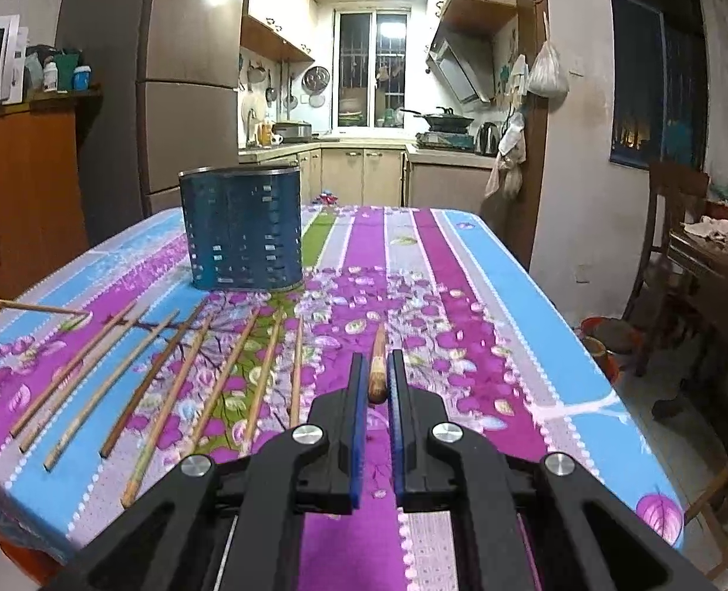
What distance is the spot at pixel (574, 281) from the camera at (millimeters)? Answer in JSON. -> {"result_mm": 1581}
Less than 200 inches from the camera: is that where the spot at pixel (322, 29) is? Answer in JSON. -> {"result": true}
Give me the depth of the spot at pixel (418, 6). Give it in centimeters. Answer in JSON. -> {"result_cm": 274.9}
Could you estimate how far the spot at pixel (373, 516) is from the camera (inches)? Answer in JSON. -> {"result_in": 6.9}
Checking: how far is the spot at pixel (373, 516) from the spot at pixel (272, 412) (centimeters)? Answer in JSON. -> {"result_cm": 11.0}
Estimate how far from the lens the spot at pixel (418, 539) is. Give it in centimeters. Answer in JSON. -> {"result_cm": 16.0}
